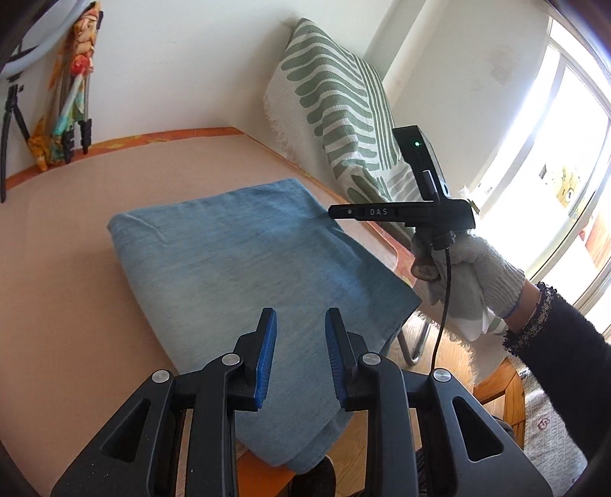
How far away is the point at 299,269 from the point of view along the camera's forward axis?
9.14 inches

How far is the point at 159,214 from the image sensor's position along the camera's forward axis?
0.198 meters

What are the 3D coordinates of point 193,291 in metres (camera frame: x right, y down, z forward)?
(-0.089, 0.031, 0.177)

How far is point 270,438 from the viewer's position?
0.408ft

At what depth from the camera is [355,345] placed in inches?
3.36

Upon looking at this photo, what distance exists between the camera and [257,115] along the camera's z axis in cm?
60.3

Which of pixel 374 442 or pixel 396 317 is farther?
pixel 396 317

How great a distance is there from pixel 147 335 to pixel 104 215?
0.584ft

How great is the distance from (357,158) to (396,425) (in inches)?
22.97

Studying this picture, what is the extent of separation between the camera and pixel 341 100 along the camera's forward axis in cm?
50.1

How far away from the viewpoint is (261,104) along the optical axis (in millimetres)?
581

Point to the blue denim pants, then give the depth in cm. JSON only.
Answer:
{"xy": [244, 275], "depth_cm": 20.8}

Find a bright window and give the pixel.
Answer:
[554,172]

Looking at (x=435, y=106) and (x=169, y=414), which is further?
(x=435, y=106)

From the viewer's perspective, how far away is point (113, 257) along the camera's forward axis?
0.638 ft

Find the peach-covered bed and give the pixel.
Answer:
(76, 268)

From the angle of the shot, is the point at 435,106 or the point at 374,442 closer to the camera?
the point at 374,442

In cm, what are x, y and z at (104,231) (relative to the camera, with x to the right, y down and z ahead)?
(-23.4, -2.6, 20.7)

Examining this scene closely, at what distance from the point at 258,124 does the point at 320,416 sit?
0.726 meters

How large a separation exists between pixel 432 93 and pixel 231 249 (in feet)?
4.413
